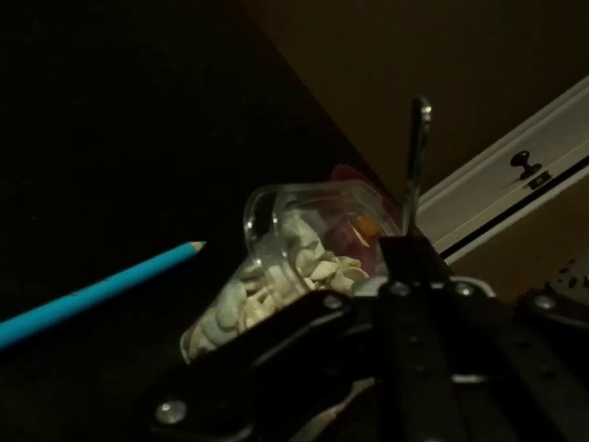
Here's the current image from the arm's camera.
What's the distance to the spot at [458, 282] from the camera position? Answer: Around 13.0 centimeters.
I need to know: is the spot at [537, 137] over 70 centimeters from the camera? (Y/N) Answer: Y
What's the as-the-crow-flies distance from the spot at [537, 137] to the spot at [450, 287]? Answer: I'd say 157.4 centimeters.
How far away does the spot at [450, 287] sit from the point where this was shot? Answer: Around 12.8 centimeters.
